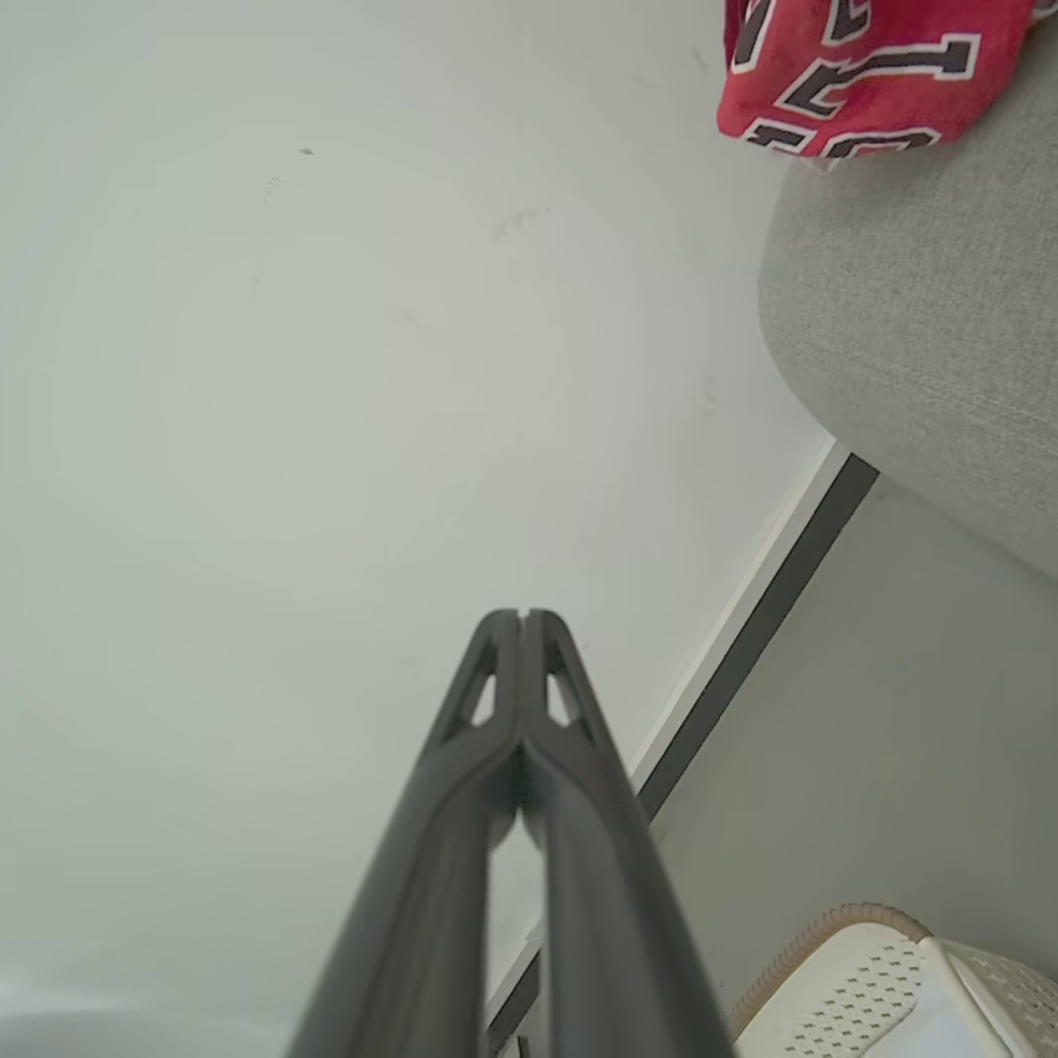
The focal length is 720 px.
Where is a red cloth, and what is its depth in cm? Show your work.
Position in the image: (861, 75)
Opposite edges: (726, 79), (1008, 79)
Apparent span = 1008 − 726 = 282 px
True span ≈ 8.6 cm
Distance = focal length × true span ÷ apparent span = 720 × 8.6 ÷ 282 = 22.0 cm
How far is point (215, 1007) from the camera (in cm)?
93.7
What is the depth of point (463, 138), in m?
0.539
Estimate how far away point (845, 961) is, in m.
0.428
